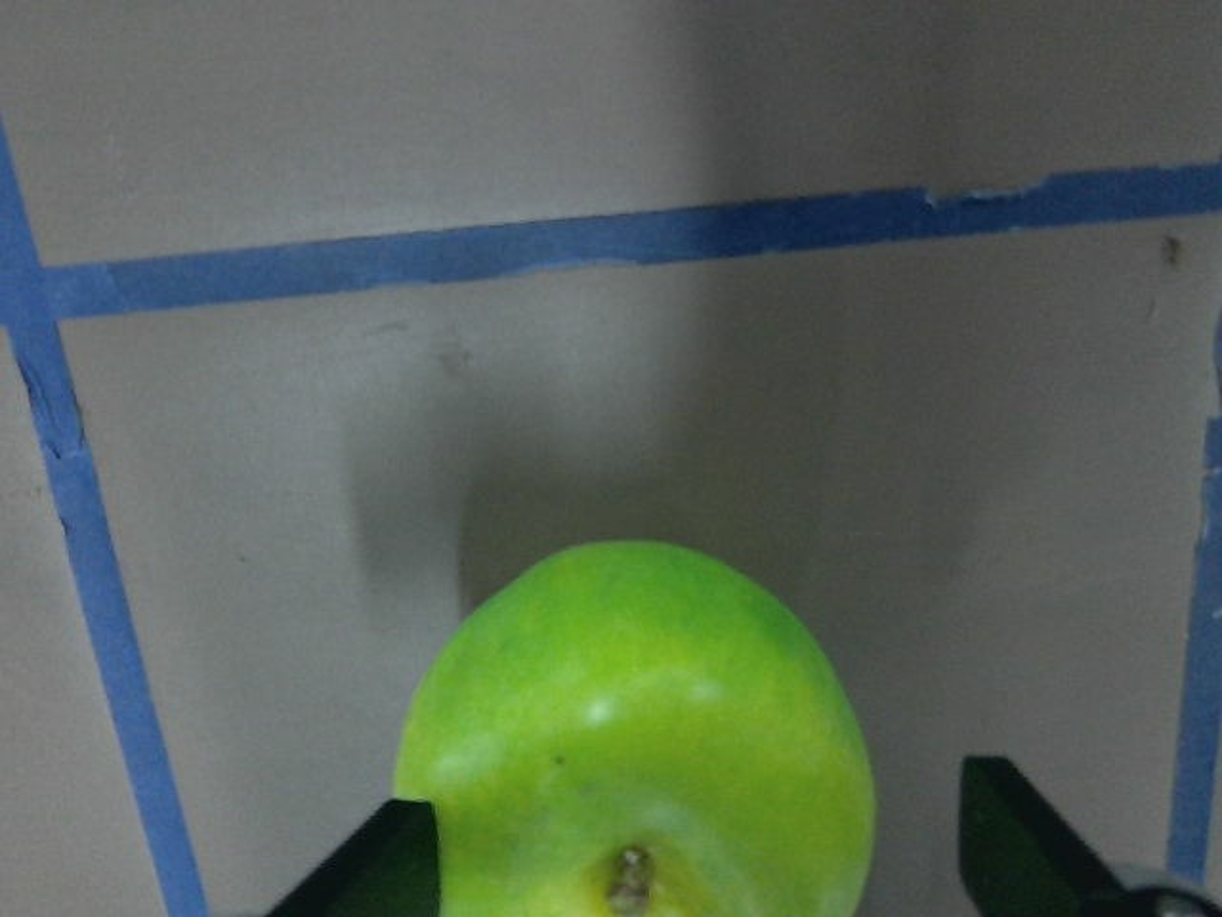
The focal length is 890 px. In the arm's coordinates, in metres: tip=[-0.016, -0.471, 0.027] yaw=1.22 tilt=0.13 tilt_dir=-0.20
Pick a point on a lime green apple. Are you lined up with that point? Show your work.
Lime green apple: at (640, 734)
Going straight down, the gripper lands at: (684, 779)
Offset right in the picture ≈ -0.009 m
Offset up in the picture ≈ 0.023 m
Picture right, in the arm's axes = (cos(yaw), sin(yaw)) = (cos(1.22), sin(1.22)) = (0.344, 0.939)
Picture up, in the arm's axes = (-sin(yaw), cos(yaw)) = (-0.939, 0.344)
Move = offset right * picture right + offset up * picture up = -0.009 * (0.344, 0.939) + 0.023 * (-0.939, 0.344) = (-0.025, -0.001) m
New position = tip + move = (-0.016, -0.471) + (-0.025, -0.001) = (-0.041, -0.472) m
Distance to move = sqrt((-0.025)^2 + (-0.001)^2) = 0.025 m
Lined up (within 0.02 m)? 0.025 >= 0.02, so no
